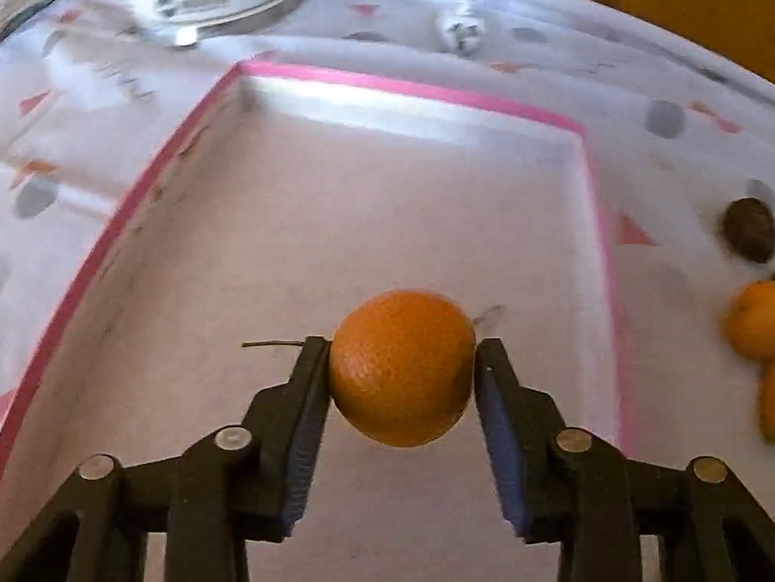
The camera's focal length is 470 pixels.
Input: Which is closer: the pink-rimmed tray at column 404, row 92, the orange at column 402, row 366?
Output: the orange
Input: Would you mind estimating how wide the orange at column 402, row 366 is?
Output: 3.5 cm
